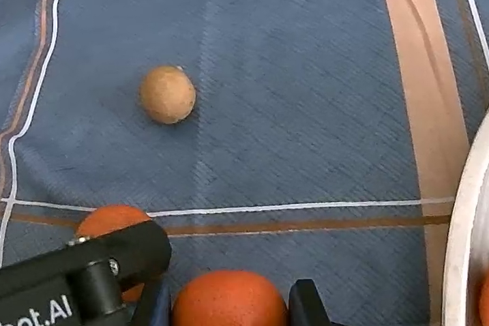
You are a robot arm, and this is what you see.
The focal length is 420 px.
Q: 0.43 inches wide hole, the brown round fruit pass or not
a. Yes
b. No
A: b.
